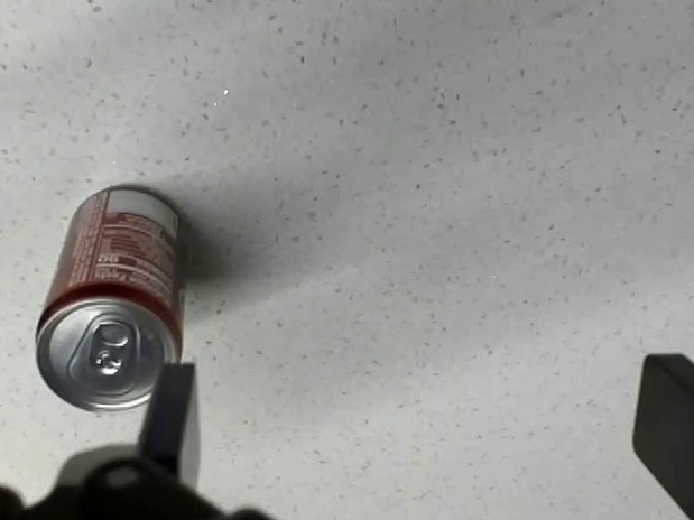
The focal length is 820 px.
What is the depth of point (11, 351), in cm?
43.1
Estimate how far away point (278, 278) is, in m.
0.414
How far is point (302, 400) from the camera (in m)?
0.459
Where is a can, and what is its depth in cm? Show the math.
Position in the image: (109, 323)
Edges: (47, 295), (182, 301)
Size in pixels = sqrt((182 - 47)**2 + (301 - 295)**2) = 135 px
Actual size ~ 5.2 cm
Depth = focal length * actual size / size in pixels = 820 * 5.2 / 135 = 31.6 cm
